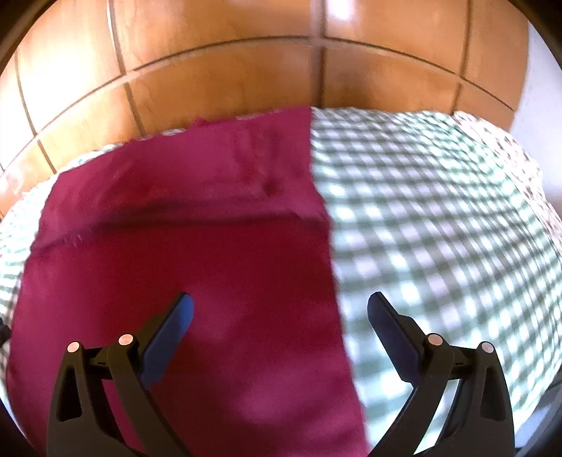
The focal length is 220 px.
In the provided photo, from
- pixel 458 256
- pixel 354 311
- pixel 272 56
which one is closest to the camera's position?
pixel 354 311

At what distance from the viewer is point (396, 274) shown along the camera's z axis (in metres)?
0.15

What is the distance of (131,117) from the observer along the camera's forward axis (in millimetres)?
342

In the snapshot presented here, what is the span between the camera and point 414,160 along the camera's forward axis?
24.6 centimetres

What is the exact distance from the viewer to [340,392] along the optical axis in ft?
0.32

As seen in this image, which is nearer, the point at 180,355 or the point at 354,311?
the point at 180,355

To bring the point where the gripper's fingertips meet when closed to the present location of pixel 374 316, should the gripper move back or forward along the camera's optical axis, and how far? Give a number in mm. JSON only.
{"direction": "back", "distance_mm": 32}

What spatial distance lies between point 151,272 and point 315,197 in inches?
5.77

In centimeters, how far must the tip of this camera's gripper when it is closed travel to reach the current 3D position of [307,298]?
1.7

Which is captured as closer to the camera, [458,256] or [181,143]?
[458,256]

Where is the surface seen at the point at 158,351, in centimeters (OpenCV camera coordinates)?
(-4.8, 4.6, 6.8)

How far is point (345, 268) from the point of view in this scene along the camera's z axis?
6.03 inches

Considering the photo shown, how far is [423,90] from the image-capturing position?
340 millimetres

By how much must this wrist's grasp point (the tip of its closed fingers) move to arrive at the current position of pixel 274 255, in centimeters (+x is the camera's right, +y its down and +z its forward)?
(-0.6, -2.3, 2.5)

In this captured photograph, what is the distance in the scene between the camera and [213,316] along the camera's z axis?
127 mm

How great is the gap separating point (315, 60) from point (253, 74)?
0.396ft

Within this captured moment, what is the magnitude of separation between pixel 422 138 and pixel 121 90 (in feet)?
1.93

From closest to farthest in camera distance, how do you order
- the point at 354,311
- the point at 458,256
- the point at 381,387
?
the point at 381,387 → the point at 354,311 → the point at 458,256

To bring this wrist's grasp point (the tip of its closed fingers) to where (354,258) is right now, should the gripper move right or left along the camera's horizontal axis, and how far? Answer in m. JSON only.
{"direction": "right", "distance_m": 0.055}

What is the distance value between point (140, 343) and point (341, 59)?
0.48m

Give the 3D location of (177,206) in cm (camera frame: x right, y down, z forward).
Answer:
(-9.2, -2.6, 17.7)

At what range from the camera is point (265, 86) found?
35.0 centimetres

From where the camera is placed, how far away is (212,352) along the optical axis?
4.42 inches

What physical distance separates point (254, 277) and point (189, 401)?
0.306 feet

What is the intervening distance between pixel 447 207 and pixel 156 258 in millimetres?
299

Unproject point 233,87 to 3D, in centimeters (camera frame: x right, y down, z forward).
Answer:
(-9.2, -28.7, 34.2)

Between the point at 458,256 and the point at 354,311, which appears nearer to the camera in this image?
the point at 354,311
